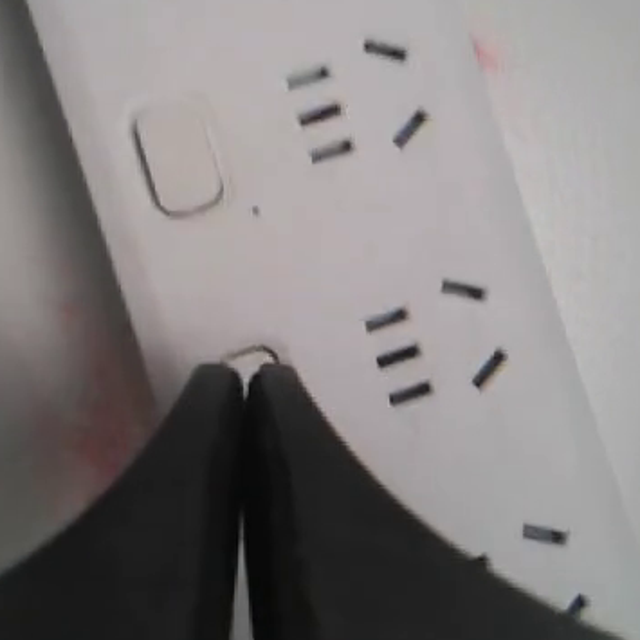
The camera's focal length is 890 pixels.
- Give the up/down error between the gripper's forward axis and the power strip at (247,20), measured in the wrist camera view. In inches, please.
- Up by 2.1 in
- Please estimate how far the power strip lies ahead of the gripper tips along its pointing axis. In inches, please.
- Around 2.0 in
